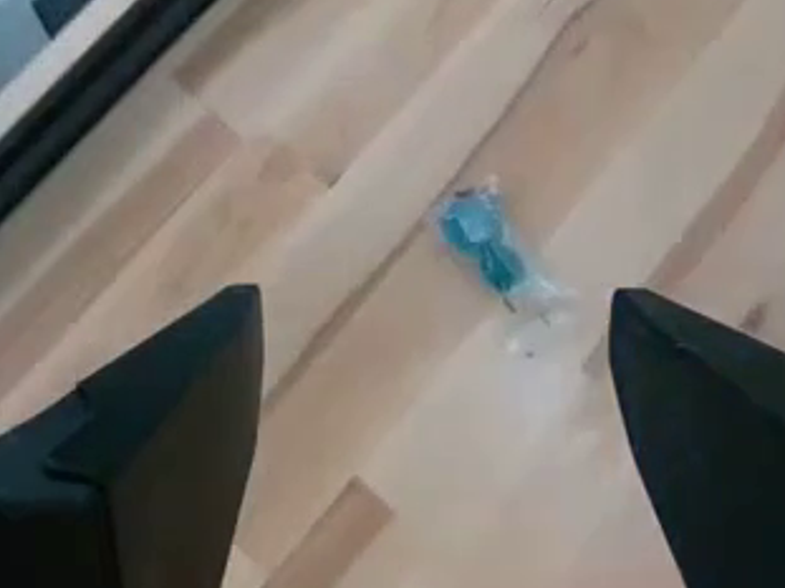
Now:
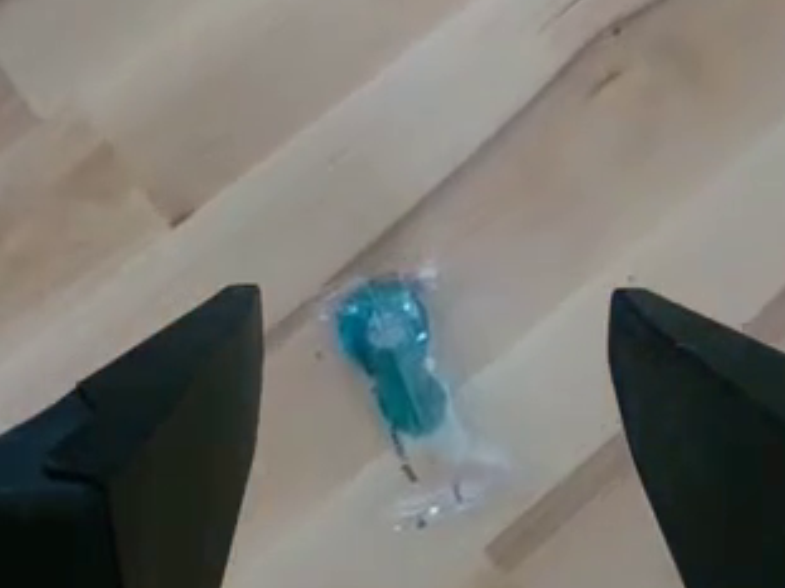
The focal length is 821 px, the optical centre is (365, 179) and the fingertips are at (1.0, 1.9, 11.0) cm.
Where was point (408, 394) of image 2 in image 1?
[501, 261]
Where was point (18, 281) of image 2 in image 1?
[246, 234]
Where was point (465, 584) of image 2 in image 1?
[569, 394]
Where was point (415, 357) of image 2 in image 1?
[498, 239]
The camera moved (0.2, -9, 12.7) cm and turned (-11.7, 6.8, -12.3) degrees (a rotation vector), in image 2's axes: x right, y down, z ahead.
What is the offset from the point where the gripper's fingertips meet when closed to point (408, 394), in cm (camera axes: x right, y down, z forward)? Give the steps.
In image 1: (501, 261)
Lens distortion: small
With the camera's turn undone = (501, 261) rotated by (11.7, -6.8, 12.3) degrees = (400, 110)
Parallax in y = 110 - 394 = -284 px
Pixels from centre = 110 - 179 = -69 px
Depth = (focal length * move down - pixels from centre * move ahead) / parallax = (821 * (-9) - (-69) * 12.7) / (-284) = (-7389 - (-876.3)) / (-284) = -6512.7 / (-284) = 22.9 cm
Right of the camera = (x - centre x) * depth / focal length = (408 - 365) * 22.9 / 821 = 1.2 cm
Down from the camera = (y - centre y) * depth / focal length = (394 - 179) * 22.9 / 821 = 6.0 cm
From the fingertips = (right, down, depth) - fingertips = (1.2, 6.0, 22.9) - (1.0, 1.9, 11.0) = (0.2, 4.1, 11.9) cm
Between the fingers? no
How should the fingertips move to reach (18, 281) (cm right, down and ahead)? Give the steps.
In image 1: (246, 234)
Lens distortion: small
With the camera's turn undone = (246, 234) rotated by (11.7, -6.8, 12.3) degrees = (152, 27)
Parallax in y = 27 - 281 = -254 px
Pixels from centre = 27 - 179 = -152 px
Depth = (focal length * move down - pixels from centre * move ahead) / parallax = (821 * (-9) - (-152) * 12.7) / (-254) = (-7389 - (-1930.4)) / (-254) = -5458.6 / (-254) = 21.5 cm
Right of the camera = (x - centre x) * depth / focal length = (18 - 365) * 21.5 / 821 = -9.1 cm
Down from the camera = (y - centre y) * depth / focal length = (281 - 179) * 21.5 / 821 = 2.7 cm
From the fingertips = (right, down, depth) - fingertips = (-9.1, 2.7, 21.5) - (1.0, 1.9, 11.0) = (-10.1, 0.8, 10.5) cm
Between the fingers? no
